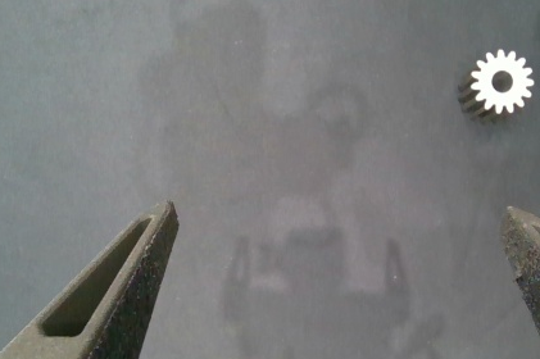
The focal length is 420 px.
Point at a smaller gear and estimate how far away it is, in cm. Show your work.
Location: (493, 90)
Endpoints: (475, 71), (523, 106)
Apparent size = √((523 - 475)² + (106 - 71)²) = 59 px
Actual size ≈ 4.0 cm
Depth = focal length · actual size / apparent size = 420 · 4.0 / 59 = 28.5 cm
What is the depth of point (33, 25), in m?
0.30
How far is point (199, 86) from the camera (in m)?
0.30
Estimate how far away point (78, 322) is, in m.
0.08
